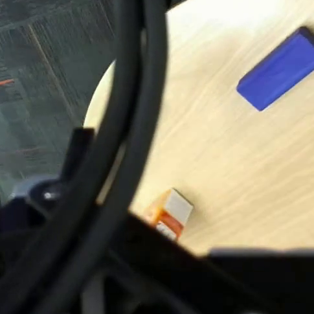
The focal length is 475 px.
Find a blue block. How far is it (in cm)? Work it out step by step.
Location: (282, 68)
Edge pixels: (269, 54), (295, 84)
Apparent size = sqrt((295 - 269)^2 + (84 - 54)^2) = 40 px
True size ≈ 5.4 cm
Depth = focal length * true size / apparent size = 475 * 5.4 / 40 = 64.1 cm
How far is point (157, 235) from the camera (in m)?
0.09
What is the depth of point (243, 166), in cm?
75.7
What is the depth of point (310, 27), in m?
0.62
